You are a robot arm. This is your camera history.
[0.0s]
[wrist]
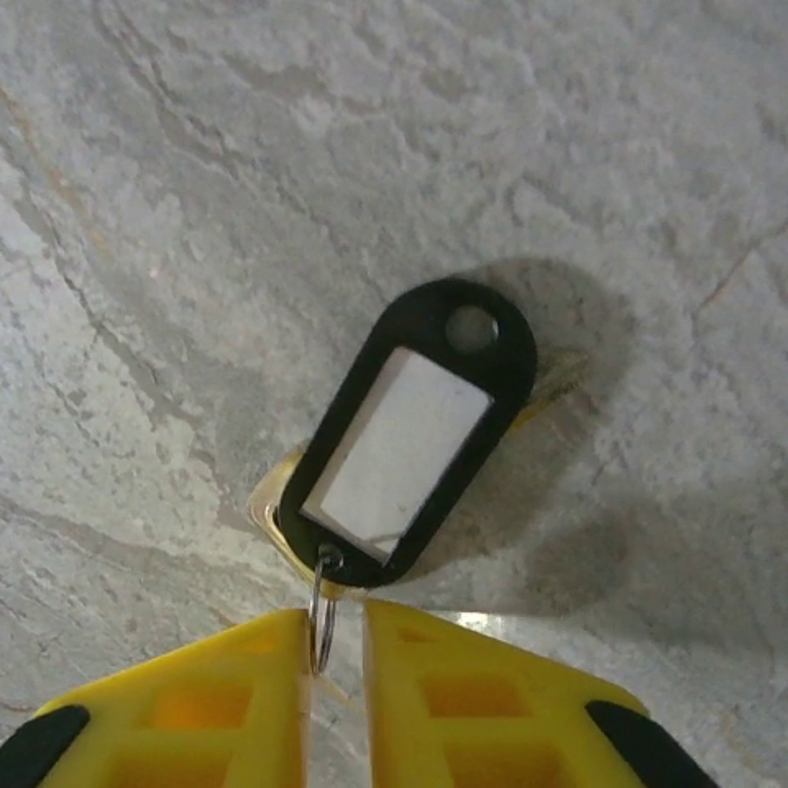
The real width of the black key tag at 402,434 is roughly 0.02 m.
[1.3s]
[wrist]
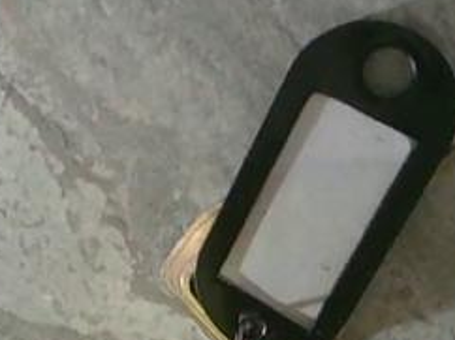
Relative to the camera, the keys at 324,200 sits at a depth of 0.10 m.
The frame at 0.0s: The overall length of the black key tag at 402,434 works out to 0.05 m.
